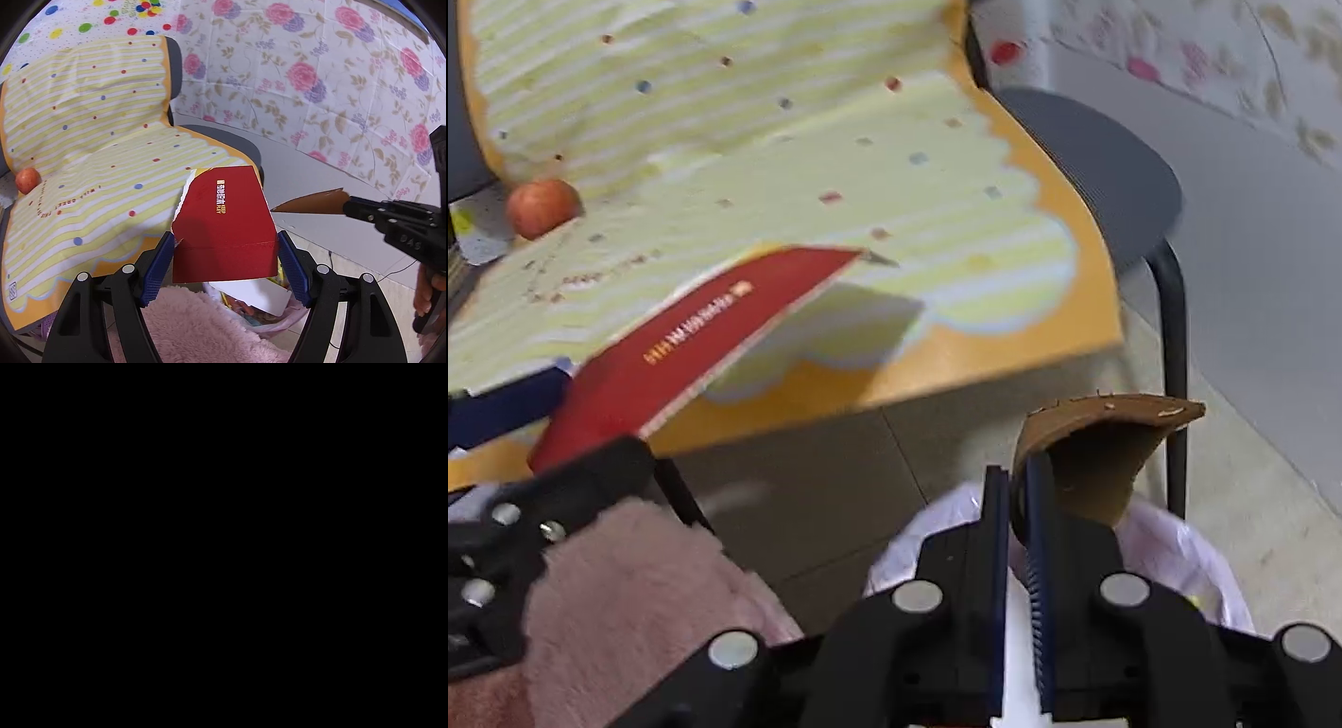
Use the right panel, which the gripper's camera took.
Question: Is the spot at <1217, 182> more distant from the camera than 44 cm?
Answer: yes

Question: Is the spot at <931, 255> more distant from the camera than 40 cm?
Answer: no

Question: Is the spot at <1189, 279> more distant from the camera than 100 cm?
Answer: no

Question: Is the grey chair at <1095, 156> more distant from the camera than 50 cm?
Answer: no

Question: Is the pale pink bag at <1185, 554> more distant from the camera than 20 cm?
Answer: yes

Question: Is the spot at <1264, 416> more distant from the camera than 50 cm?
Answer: yes

